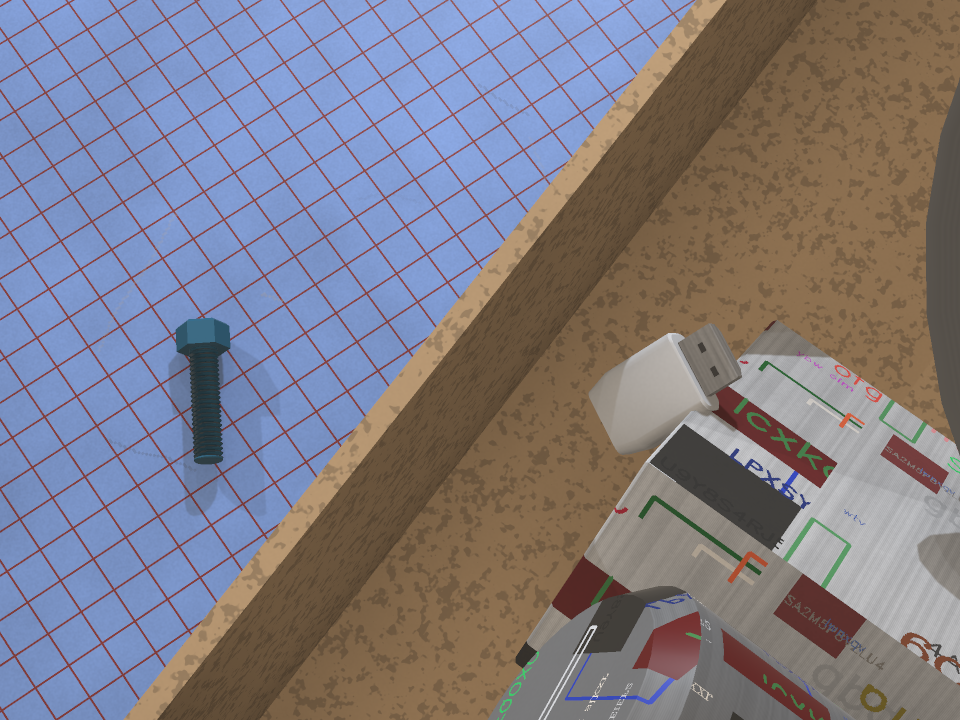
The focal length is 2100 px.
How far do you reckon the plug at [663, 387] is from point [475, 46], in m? Around 0.163 meters, point to point.
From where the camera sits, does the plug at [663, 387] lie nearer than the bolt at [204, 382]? Yep
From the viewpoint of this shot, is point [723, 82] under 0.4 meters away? Nope
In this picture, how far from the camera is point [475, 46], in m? Its depth is about 0.600 meters.
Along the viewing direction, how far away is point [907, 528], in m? About 0.474 meters.
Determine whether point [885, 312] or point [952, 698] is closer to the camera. Point [952, 698] is the nearer one.
